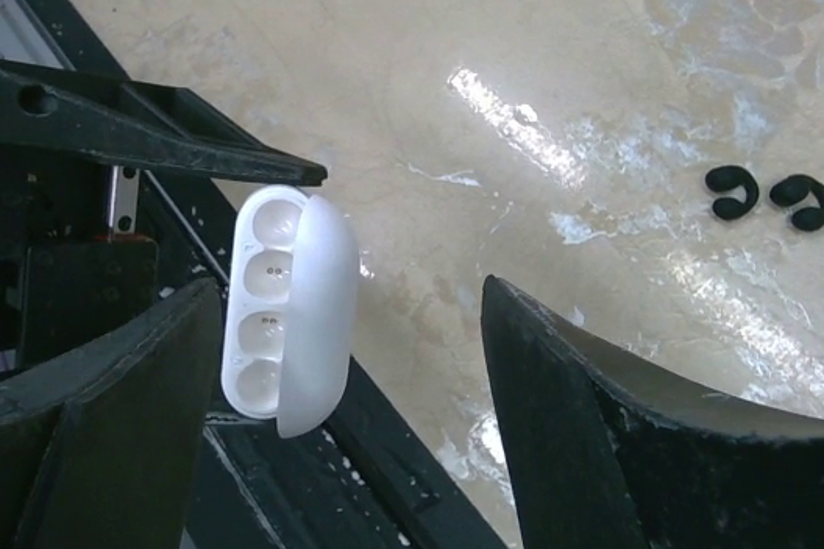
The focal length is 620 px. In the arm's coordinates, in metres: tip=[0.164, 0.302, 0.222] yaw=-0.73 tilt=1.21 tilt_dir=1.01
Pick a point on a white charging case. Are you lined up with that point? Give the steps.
White charging case: at (295, 261)
Going straight down, the gripper lands at: (508, 354)
Error right in the picture: about -0.021 m
Error up in the picture: about 0.012 m
Picture right, in the arm's axes = (cos(yaw), sin(yaw)) = (cos(-0.73), sin(-0.73)) = (0.745, -0.667)
Picture up, in the arm's axes = (-sin(yaw), cos(yaw)) = (0.667, 0.745)
Move = error right * picture right + error up * picture up = -0.021 * (0.745, -0.667) + 0.012 * (0.667, 0.745) = (-0.008, 0.023) m
Goal = tip + move = (0.164, 0.302) + (-0.008, 0.023) = (0.156, 0.325) m
Length of the move = sqrt((-0.008)^2 + 0.023^2) = 0.024 m
Lined up (within 0.02 m)? 0.024 >= 0.02, so no
